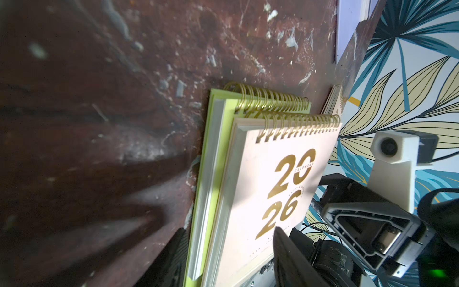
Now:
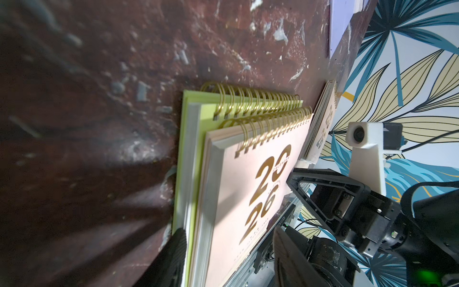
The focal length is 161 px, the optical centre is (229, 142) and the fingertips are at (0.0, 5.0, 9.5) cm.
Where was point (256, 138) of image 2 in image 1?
[276, 130]
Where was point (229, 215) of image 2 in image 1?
[245, 203]
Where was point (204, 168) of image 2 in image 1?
[229, 150]
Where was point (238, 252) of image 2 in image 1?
[255, 249]
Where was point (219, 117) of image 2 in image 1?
[239, 112]
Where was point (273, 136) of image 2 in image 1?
[294, 133]
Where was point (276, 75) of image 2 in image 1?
[287, 78]
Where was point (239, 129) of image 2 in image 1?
[262, 121]
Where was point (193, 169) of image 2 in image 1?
[215, 155]
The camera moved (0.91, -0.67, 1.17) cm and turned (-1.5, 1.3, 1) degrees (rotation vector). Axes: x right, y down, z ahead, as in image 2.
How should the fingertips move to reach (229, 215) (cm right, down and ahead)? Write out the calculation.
Same point in image 1: (245, 203)
Lens distortion: small
Without the rotation = (245, 203) rotated by (1.5, -1.3, -1) degrees = (242, 198)
Disparity in y = 198 - 215 = -17 px
Pixels from centre = 198 - 142 = 56 px
Depth = (focal length · move down - pixels from centre · move ahead) / disparity = (161 · (-0.67) - 56 · 1.17) / (-17) = (-107.87 - 65.52) / (-17) = -173.39 / (-17) = 10.2 cm
Right of the camera ≈ 0.1 cm
Down from the camera ≈ 4.3 cm
Offset = (right, down, depth) - fingertips = (0.1, 4.3, 10.2) - (0.0, 5.0, 9.5) = (0.1, -0.7, 0.7) cm
Would the fingertips close on that exact spot? maybe
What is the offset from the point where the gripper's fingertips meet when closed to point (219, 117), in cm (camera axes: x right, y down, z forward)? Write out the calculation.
Same point in image 1: (239, 112)
Lens distortion: small
Without the rotation = (239, 112) rotated by (1.5, -1.3, -1) degrees = (235, 108)
Disparity in x = 235 - 219 = 16 px
Pixels from centre = 235 - 229 = 6 px
Depth = (focal length · move right - pixels from centre · move ahead) / disparity = (161 · 0.91 - 6 · 1.17) / 16 = (146.51 - 7.02) / 16 = 139.49 / 16 = 8.7 cm
Right of the camera = (x - centre x) · depth / focal length = (219 - 229) · 8.7 / 161 = -0.5 cm
Down from the camera = (y - centre y) · depth / focal length = (117 - 142) · 8.7 / 161 = -1.4 cm
Offset = (right, down, depth) - fingertips = (-0.5, -1.4, 8.7) - (0.0, 5.0, 9.5) = (-0.5, -6.4, -0.8) cm
Would the fingertips close on that exact spot? no
